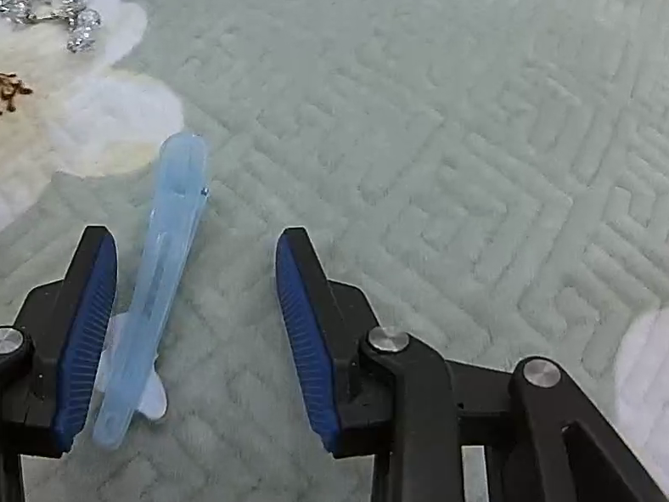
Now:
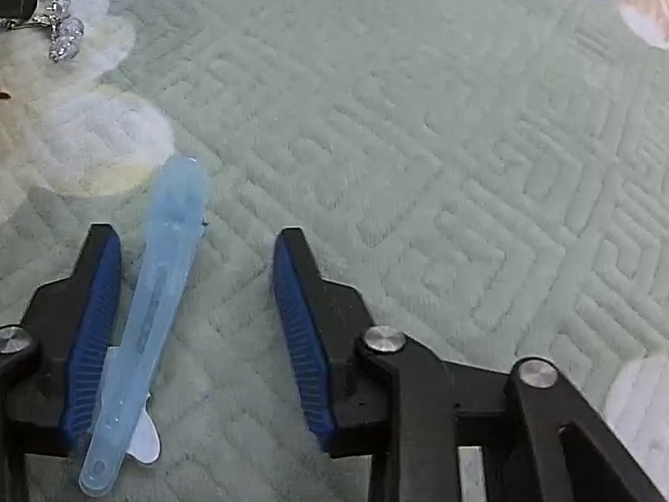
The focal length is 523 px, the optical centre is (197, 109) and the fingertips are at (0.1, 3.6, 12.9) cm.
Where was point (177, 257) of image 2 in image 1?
[181, 226]
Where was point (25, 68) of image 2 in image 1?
[46, 61]
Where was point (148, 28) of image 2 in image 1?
[160, 10]
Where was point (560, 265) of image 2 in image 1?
[567, 215]
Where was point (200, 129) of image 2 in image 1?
[209, 104]
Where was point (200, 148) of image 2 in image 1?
[209, 122]
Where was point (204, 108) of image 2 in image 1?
[213, 83]
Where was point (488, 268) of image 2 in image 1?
[490, 222]
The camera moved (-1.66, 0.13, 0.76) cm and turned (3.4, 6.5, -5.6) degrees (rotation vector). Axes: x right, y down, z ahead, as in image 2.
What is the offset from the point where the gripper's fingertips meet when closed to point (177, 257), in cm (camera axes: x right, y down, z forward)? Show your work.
Same point in image 1: (181, 226)
Lens distortion: small
With the camera's turn undone = (181, 226) rotated by (-3.4, -6.5, 5.6) degrees = (107, 255)
Parallax in x = 107 - 177 = -70 px
Pixels from centre = 107 - 197 = -90 px
Depth = (focal length * move right - pixels from centre * move ahead) / parallax = (523 * (-1.66) - (-90) * 0.76) / (-70) = (-868.18 - (-68.4)) / (-70) = -799.78 / (-70) = 11.4 cm
Right of the camera = (x - centre x) * depth / focal length = (177 - 197) * 11.4 / 523 = -0.4 cm
Down from the camera = (y - centre y) * depth / focal length = (257 - 109) * 11.4 / 523 = 3.2 cm
Offset = (right, down, depth) - fingertips = (-0.4, 3.2, 11.4) - (0.1, 3.6, 12.9) = (-0.5, -0.4, -1.5) cm
Between the fingers? yes
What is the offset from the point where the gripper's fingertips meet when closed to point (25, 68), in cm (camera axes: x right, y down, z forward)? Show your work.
Same point in image 1: (46, 61)
Lens distortion: small
With the camera's turn undone = (46, 61) rotated by (-3.4, -6.5, 5.6) degrees = (-16, 73)
Parallax in x = -16 - 25 = -41 px
Pixels from centre = -16 - 197 = -213 px
Depth = (focal length * move right - pixels from centre * move ahead) / parallax = (523 * (-1.66) - (-213) * 0.76) / (-41) = (-868.18 - (-161.88)) / (-41) = -706.3 / (-41) = 17.2 cm
Right of the camera ≈ -5.9 cm
Down from the camera ≈ -1.4 cm
Offset = (right, down, depth) - fingertips = (-5.9, -1.4, 17.2) - (0.1, 3.6, 12.9) = (-6.0, -5.0, 4.3) cm
Between the fingers? no
